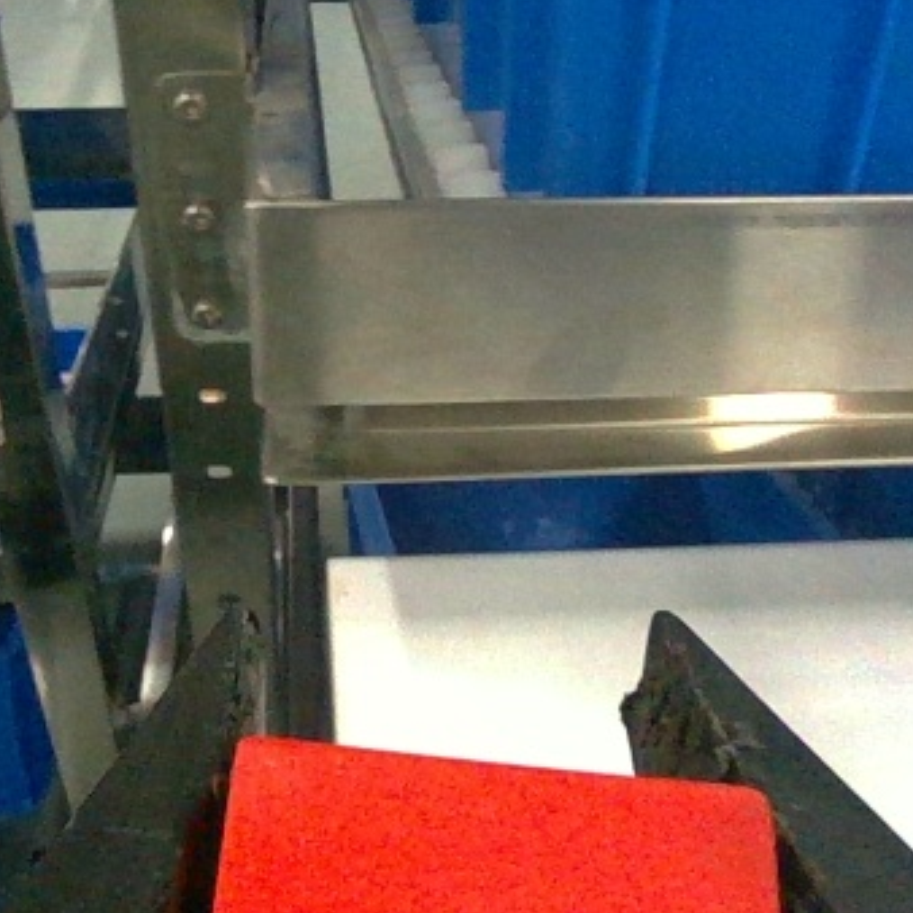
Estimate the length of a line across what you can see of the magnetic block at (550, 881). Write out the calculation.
Actual span ≈ 3.9 cm
Edges: (217, 881), (779, 881)
Span in the image = 779 − 217 = 562 px
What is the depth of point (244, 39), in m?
0.417
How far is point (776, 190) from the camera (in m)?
0.335
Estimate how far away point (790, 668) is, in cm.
41.5
